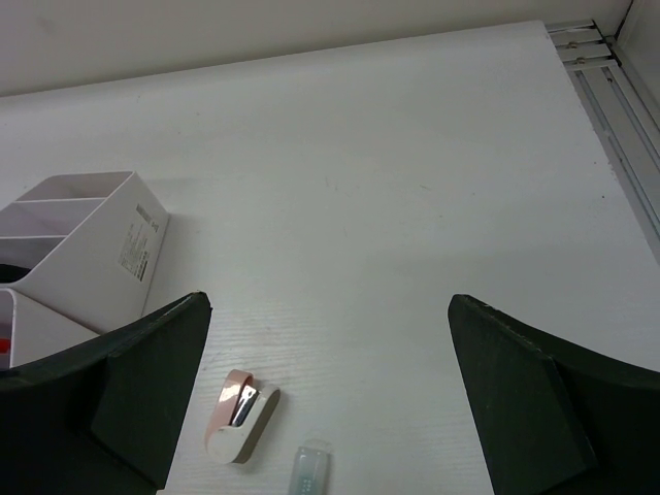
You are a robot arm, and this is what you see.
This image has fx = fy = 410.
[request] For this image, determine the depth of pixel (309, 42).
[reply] 530 mm
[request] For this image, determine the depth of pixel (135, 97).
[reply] 542 mm
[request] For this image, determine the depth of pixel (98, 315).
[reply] 322 mm
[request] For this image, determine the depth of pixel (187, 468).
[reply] 309 mm
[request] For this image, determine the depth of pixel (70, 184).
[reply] 391 mm
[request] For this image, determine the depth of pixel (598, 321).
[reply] 318 mm
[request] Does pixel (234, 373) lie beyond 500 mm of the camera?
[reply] no
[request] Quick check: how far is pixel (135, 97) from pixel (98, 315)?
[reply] 345 mm
